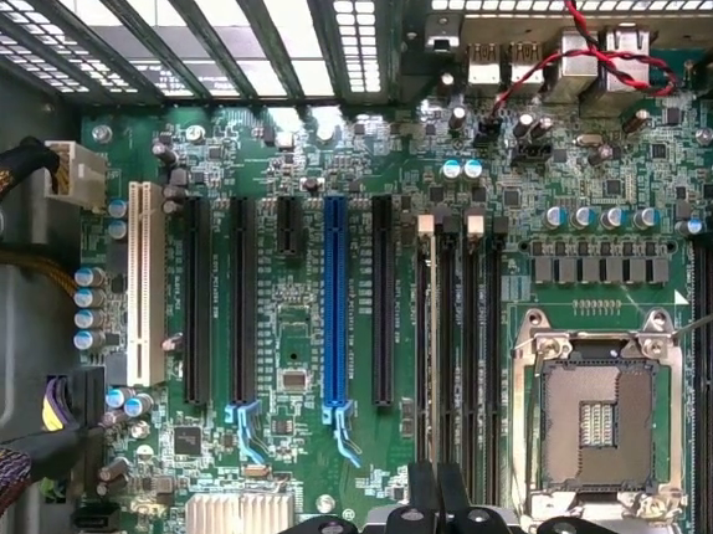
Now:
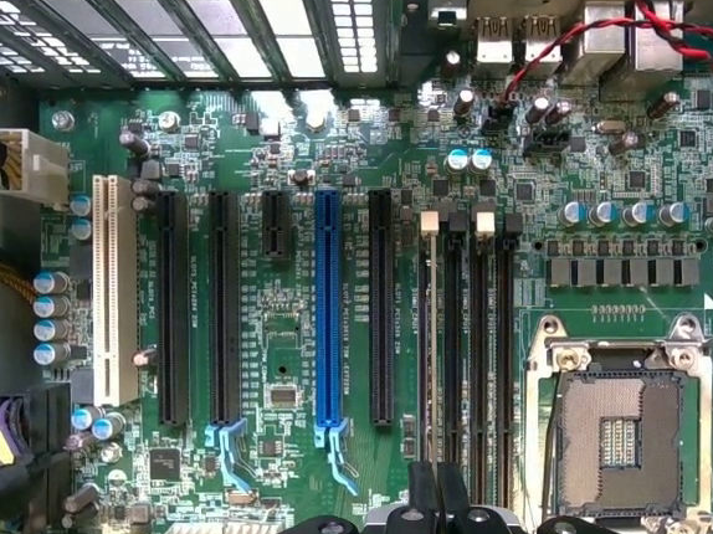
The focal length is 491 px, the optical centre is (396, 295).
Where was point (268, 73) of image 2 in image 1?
[284, 92]
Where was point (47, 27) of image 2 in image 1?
[96, 55]
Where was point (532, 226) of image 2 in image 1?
[518, 229]
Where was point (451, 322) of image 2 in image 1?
[445, 314]
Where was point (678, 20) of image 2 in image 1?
[644, 48]
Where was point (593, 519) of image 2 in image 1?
[573, 494]
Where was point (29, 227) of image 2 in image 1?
[70, 228]
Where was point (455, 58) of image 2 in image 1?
[449, 80]
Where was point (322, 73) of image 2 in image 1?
[331, 92]
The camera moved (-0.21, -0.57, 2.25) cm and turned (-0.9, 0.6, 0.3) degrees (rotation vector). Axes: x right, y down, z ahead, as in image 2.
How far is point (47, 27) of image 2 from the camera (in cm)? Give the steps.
Same point in image 1: (96, 55)
Lens distortion: small
Without the rotation = (96, 55) rotated by (0.9, -0.6, -0.3) degrees = (85, 45)
Shift in x = 85 − 47 = 38 px
Pixels from centre = 85 − 396 = -311 px
Depth = (focal length × move right − pixels from centre × move ahead) ÷ shift = (491 × (-0.21) − (-311) × 2.25) ÷ 38 = (-103.11 − (-699.75)) ÷ 38 = 596.64 ÷ 38 = 15.7 cm
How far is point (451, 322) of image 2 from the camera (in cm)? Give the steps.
Same point in image 1: (445, 314)
Lens distortion: small
Without the rotation = (445, 314) rotated by (0.9, -0.6, -0.3) degrees = (440, 306)
Shift in y = 306 − 322 = -16 px
Pixels from centre = 306 − 295 = 11 px
Depth = (focal length × move down − pixels from centre × move ahead) ÷ shift = (491 × (-0.57) − 11 × 2.25) ÷ (-16) = (-279.87 − 24.75) ÷ (-16) = -304.62 ÷ (-16) = 19.0 cm
